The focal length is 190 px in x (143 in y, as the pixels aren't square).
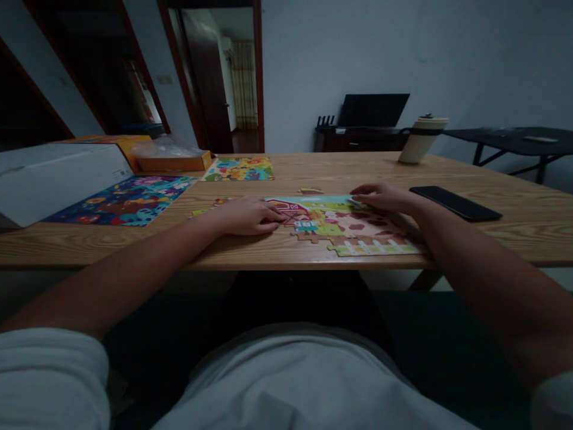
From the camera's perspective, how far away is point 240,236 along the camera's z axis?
0.319 metres

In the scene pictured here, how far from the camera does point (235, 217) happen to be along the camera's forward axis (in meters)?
0.290

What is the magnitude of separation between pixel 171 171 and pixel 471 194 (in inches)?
34.26

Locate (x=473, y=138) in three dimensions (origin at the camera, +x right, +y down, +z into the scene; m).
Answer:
(1.426, -0.786, 1.612)

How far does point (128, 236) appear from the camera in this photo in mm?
317

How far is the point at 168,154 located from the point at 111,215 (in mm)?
299

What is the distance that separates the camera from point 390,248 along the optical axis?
0.335m

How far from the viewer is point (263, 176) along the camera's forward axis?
0.601 metres

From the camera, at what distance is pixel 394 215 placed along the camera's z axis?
423mm

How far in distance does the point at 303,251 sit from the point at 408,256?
16.4cm

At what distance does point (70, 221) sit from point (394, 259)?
0.621 meters

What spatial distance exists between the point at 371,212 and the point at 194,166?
0.577 meters

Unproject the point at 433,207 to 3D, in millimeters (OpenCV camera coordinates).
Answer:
(229, -17, 328)

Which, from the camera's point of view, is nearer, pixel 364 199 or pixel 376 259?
pixel 376 259

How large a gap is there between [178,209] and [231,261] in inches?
9.00

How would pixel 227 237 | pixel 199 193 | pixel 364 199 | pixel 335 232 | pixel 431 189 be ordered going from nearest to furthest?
1. pixel 227 237
2. pixel 335 232
3. pixel 364 199
4. pixel 199 193
5. pixel 431 189

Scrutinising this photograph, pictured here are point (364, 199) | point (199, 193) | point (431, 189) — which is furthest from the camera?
point (431, 189)

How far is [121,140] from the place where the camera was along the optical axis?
0.532 meters

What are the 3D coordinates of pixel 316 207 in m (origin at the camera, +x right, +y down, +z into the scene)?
(0.065, -0.024, 0.443)

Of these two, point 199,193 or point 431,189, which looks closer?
point 199,193

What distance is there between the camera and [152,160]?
0.592 meters

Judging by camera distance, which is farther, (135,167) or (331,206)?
(135,167)

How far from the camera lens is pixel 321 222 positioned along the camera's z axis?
389 millimetres
